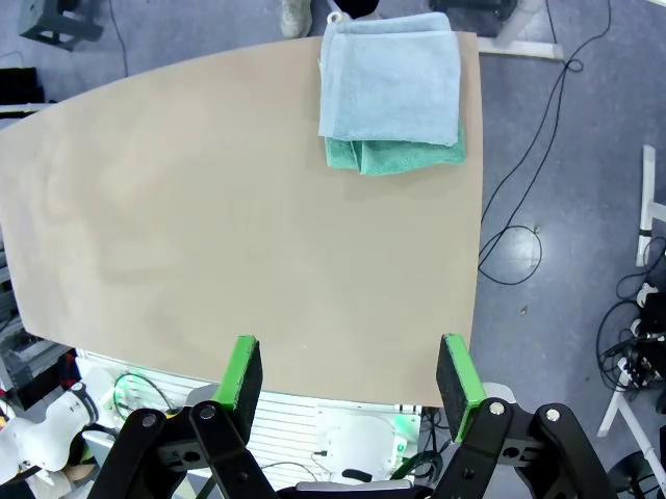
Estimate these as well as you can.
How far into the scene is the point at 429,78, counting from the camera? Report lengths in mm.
436
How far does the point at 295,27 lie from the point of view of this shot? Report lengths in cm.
121.8
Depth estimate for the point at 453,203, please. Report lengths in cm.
51.8
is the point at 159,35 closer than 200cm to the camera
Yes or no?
yes
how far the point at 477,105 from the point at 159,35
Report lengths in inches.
63.9
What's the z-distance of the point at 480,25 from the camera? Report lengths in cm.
115.9
